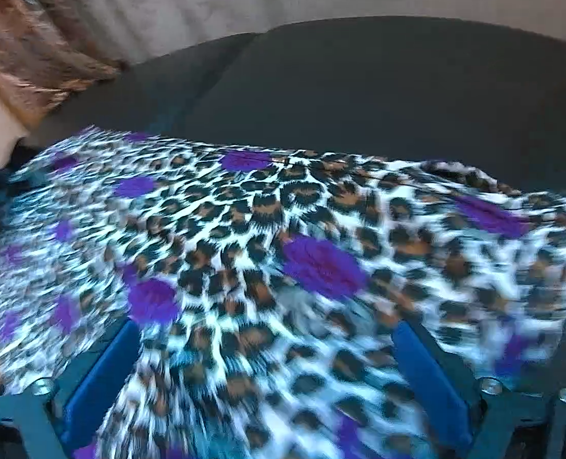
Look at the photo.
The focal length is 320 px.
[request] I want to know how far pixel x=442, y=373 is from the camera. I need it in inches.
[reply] approximately 3.0 inches
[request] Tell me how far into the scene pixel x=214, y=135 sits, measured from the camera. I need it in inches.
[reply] approximately 12.8 inches
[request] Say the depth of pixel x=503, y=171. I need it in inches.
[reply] approximately 7.4 inches
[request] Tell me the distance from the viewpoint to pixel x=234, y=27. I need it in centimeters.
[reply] approximately 45.5 centimeters
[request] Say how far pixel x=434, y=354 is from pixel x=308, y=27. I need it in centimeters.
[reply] approximately 49.0 centimeters
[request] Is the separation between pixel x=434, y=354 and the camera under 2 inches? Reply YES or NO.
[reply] NO
